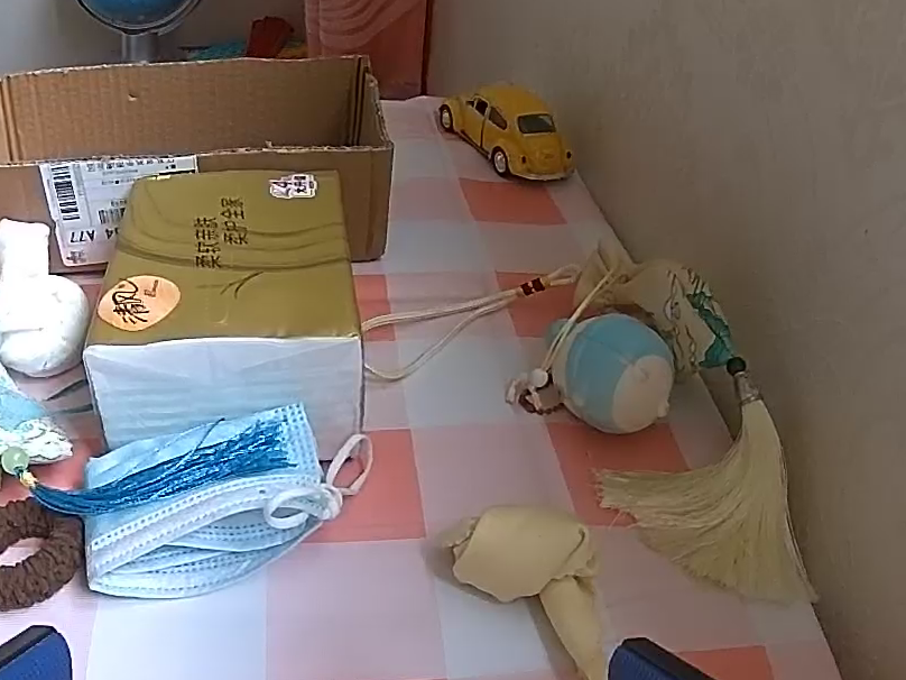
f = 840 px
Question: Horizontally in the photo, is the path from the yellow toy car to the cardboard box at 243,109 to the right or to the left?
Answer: Left.

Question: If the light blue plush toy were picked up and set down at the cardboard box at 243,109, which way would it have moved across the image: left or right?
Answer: Left.

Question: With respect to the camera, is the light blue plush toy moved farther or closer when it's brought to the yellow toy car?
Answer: Farther.

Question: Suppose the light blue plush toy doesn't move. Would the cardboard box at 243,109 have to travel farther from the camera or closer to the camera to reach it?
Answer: Closer.

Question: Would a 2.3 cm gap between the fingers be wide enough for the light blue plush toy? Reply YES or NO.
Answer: NO.

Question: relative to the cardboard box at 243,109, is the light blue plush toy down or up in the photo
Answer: Down.

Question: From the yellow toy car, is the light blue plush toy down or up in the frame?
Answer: Down.

